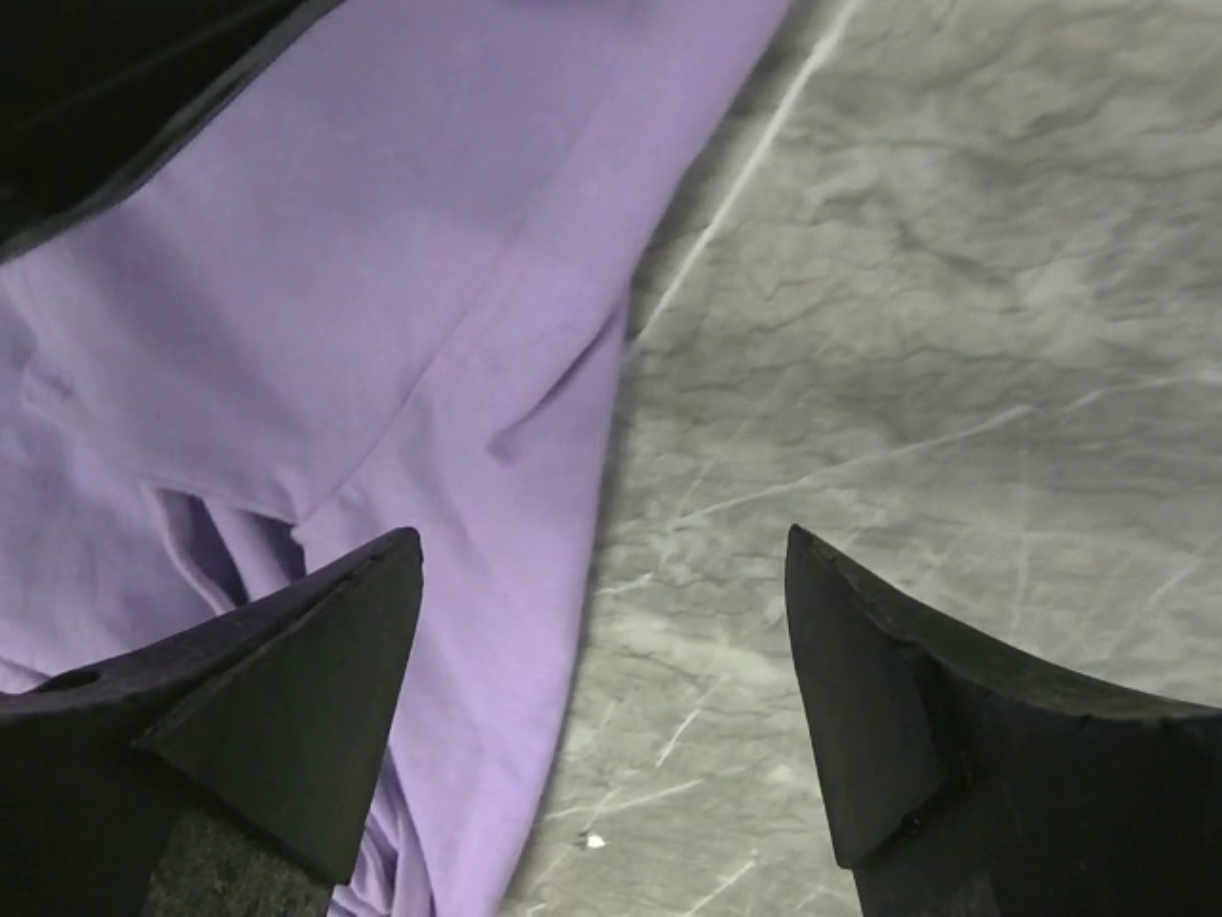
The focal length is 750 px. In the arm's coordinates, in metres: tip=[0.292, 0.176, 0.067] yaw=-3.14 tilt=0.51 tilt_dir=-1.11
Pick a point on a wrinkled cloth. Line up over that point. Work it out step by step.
Wrinkled cloth: at (340, 329)
Spot straight below the gripper: (657, 440)
Offset right in the image ≈ -0.087 m
Offset up in the image ≈ 0.025 m
Image right, in the arm's axes = (cos(yaw), sin(yaw)) = (cos(-3.14), sin(-3.14)) = (-1.000, -0.002)
Image up, in the arm's axes = (-sin(yaw), cos(yaw)) = (0.002, -1.000)
Move = offset right × image right + offset up × image up = -0.087 × (-1.000, -0.002) + 0.025 × (0.002, -1.000) = (0.087, -0.025) m
Target = tip + move = (0.292, 0.176) + (0.087, -0.025) = (0.379, 0.151) m
Length of the move = √(0.087² + (-0.025)²) = 0.091 m
Lined up before moving (within 0.02 m)? 0.091 ≥ 0.02, so no
